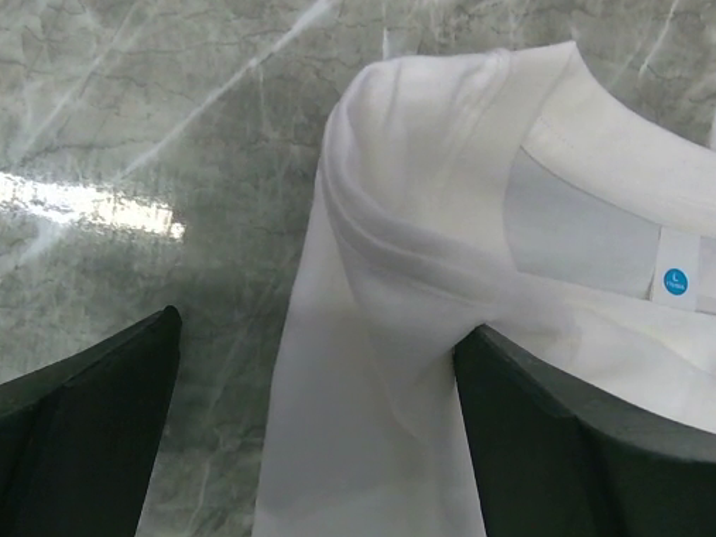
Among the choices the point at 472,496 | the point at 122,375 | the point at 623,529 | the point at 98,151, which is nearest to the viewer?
the point at 623,529

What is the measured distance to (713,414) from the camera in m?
0.186

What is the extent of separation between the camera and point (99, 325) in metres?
0.148

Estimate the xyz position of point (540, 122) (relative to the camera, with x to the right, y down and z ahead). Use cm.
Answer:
(5.5, -4.4, 16.8)

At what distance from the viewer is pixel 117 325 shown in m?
0.149

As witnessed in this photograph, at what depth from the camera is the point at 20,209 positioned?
140 millimetres

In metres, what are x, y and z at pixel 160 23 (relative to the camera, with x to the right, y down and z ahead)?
(-0.053, -0.065, 0.143)

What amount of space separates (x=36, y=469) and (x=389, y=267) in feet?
0.324

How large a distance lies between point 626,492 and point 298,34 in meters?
0.135

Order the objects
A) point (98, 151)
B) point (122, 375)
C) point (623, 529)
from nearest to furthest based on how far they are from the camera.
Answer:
point (623, 529) → point (122, 375) → point (98, 151)

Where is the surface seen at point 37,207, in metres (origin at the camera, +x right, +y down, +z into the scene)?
(-0.084, -0.016, 0.141)

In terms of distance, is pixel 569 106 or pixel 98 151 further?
pixel 569 106

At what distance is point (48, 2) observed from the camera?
0.448 feet

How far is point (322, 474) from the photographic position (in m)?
0.165

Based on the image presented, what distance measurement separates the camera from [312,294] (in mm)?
157

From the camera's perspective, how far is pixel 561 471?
0.265 feet

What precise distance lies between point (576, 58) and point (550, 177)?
36 millimetres

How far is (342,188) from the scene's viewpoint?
0.492 feet

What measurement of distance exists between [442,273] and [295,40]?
0.077 m

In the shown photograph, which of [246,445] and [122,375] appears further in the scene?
[246,445]

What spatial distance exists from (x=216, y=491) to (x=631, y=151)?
0.542 ft

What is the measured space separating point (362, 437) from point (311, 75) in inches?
4.16

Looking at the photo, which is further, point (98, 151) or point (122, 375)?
point (98, 151)
